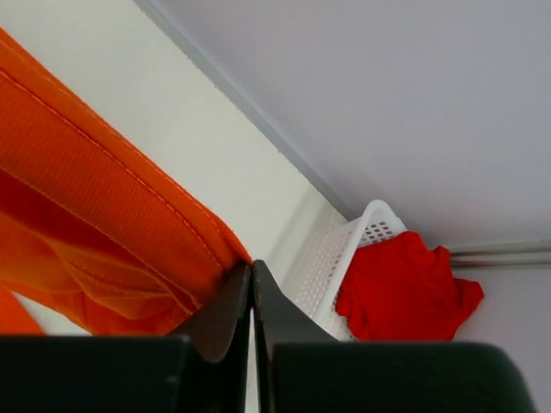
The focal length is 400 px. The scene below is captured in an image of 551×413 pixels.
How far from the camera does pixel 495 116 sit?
1.505 feet

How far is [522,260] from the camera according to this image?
2.026 ft

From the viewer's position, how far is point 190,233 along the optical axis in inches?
4.64

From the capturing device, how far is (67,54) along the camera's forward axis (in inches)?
16.08

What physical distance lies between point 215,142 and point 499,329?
0.491 meters

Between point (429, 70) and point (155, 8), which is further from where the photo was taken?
point (155, 8)

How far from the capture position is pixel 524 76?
41.1 cm

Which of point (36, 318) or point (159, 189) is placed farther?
point (36, 318)

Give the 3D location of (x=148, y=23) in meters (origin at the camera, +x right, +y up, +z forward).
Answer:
(-0.153, 0.222, 0.480)

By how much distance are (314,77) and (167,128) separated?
192 mm

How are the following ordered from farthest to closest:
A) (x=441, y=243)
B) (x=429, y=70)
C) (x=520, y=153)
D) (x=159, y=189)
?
1. (x=441, y=243)
2. (x=520, y=153)
3. (x=429, y=70)
4. (x=159, y=189)

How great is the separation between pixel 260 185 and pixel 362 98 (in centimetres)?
17.6

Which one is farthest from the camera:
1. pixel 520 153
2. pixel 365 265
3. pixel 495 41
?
pixel 365 265

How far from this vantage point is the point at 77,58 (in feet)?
1.360

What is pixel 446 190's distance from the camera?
1.916 ft

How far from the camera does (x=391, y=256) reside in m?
0.600

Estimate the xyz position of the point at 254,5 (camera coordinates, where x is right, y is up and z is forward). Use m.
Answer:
(-0.025, 0.225, 0.451)

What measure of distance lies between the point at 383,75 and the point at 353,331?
379 mm

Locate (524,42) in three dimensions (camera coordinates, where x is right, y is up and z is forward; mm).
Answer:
(232, 153, 385)

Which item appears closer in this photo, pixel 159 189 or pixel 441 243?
pixel 159 189

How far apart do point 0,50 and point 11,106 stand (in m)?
0.013

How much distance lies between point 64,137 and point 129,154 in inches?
0.64

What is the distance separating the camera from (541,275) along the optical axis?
1.978 ft
